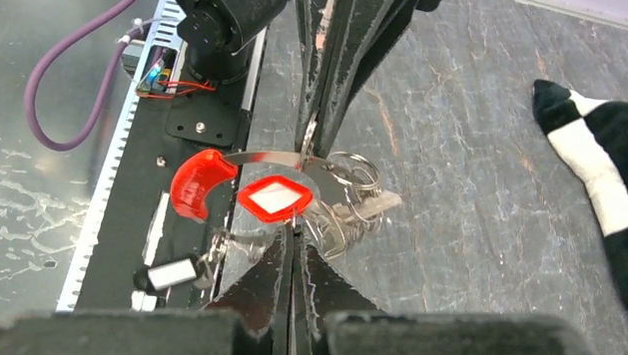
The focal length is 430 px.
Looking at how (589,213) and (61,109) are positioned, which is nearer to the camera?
(61,109)

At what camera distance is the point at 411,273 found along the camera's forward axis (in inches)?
17.31

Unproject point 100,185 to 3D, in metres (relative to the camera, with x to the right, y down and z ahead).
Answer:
(-0.202, 0.008, 0.399)

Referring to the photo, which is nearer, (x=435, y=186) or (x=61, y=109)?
(x=61, y=109)

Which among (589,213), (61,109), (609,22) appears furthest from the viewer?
(609,22)

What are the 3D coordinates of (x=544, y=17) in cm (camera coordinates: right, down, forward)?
(33.2, -23.1, 63.6)

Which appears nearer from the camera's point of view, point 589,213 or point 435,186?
point 435,186

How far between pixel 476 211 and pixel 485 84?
17.9cm

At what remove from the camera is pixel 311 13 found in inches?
5.46

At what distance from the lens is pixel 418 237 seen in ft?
1.496

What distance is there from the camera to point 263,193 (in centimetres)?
16.8

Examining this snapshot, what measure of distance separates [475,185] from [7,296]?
0.473 m

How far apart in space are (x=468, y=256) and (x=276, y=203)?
35.6cm

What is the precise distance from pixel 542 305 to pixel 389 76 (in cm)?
30.7

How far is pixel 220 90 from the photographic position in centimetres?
46.0

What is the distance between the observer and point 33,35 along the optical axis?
0.442 m

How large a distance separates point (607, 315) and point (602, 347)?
36 millimetres

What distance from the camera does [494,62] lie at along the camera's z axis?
1.901 feet

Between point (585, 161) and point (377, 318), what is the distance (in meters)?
0.578

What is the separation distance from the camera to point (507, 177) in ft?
1.680

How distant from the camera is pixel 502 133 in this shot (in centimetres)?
53.6

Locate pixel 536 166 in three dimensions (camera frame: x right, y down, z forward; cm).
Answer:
(26.8, -1.4, 52.8)

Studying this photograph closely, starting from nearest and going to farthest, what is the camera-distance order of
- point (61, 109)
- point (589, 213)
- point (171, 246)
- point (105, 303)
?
point (105, 303), point (171, 246), point (61, 109), point (589, 213)
